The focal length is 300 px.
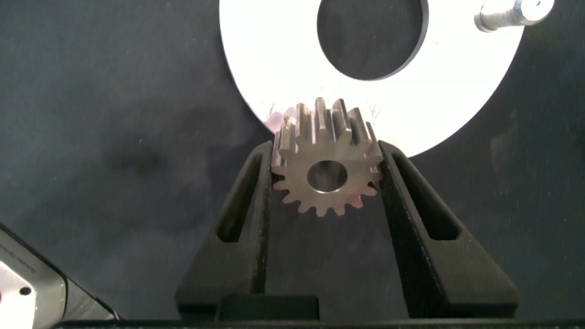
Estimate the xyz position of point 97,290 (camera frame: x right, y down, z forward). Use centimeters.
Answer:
(-13.6, 8.6, 20.2)

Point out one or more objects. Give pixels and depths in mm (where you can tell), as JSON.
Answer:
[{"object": "planetary gears", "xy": [325, 172], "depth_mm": 116}, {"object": "carrier pins", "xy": [514, 14]}, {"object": "white disc", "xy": [273, 82], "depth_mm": 143}]

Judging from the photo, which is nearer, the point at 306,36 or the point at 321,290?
the point at 306,36

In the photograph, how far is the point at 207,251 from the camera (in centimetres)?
7.2

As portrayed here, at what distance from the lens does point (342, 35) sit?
0.140m

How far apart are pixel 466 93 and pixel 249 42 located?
0.351 feet

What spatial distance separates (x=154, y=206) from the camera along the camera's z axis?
0.177m

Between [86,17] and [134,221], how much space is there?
11.3 cm

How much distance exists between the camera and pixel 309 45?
136mm

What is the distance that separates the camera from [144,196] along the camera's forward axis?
17.5cm

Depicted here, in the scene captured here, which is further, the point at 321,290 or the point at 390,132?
the point at 321,290

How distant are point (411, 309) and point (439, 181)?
10.5 cm

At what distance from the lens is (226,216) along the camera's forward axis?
84 millimetres

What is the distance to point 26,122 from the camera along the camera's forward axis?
0.159 meters

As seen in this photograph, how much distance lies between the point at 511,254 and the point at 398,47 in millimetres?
150

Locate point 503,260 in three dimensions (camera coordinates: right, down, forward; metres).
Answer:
(0.132, 0.061, 0.188)

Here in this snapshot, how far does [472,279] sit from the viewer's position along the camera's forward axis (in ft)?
0.216

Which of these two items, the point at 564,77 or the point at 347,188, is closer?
the point at 347,188
